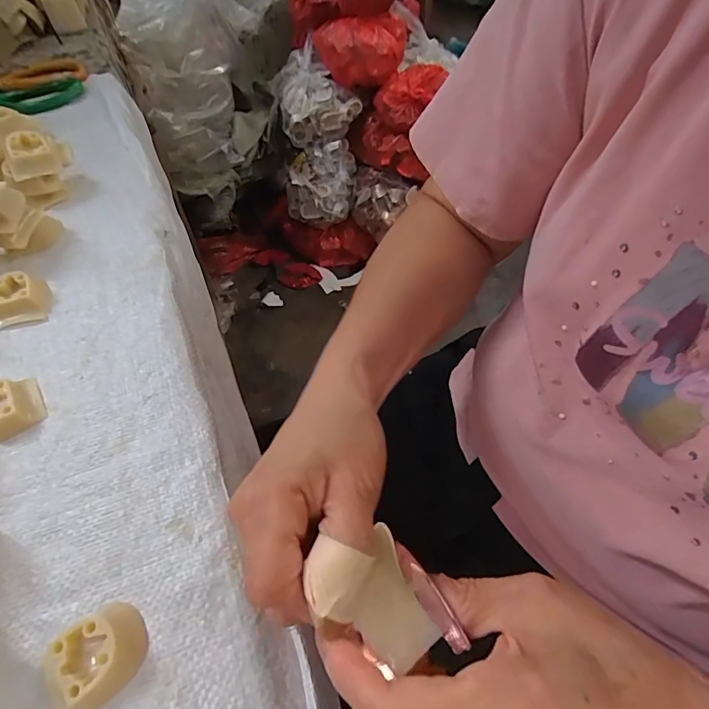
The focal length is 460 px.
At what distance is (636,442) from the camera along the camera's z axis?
22.8 centimetres

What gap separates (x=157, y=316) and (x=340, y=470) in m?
0.219

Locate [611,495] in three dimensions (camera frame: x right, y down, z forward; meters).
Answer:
(0.131, 0.072, 0.242)

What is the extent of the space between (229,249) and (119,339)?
98.6 cm

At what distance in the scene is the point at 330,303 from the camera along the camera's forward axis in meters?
1.235

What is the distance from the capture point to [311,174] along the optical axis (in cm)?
116.7

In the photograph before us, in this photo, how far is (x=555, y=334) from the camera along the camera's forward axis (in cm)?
24.9

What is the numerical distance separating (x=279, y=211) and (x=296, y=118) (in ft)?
0.816

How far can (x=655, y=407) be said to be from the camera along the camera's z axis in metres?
0.209

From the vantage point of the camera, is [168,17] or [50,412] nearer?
[50,412]

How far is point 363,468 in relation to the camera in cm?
19.5

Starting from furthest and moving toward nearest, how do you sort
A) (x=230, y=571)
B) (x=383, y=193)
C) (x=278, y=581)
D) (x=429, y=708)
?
(x=383, y=193)
(x=230, y=571)
(x=278, y=581)
(x=429, y=708)

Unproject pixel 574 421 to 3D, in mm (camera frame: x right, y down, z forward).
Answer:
(116, 35, 249)

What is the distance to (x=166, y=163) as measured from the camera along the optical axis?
1021mm

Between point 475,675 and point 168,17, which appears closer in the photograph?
point 475,675

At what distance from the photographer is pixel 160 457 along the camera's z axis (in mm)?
286

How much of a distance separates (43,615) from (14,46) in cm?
65.9

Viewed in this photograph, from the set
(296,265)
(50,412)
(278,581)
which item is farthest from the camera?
(296,265)

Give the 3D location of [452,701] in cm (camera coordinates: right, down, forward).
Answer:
(3.0, 10.7, 14.7)

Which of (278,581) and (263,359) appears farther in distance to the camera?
(263,359)

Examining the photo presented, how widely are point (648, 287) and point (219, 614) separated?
0.256 metres

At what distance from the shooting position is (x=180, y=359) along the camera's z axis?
0.322m

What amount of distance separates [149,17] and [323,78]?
0.402 meters
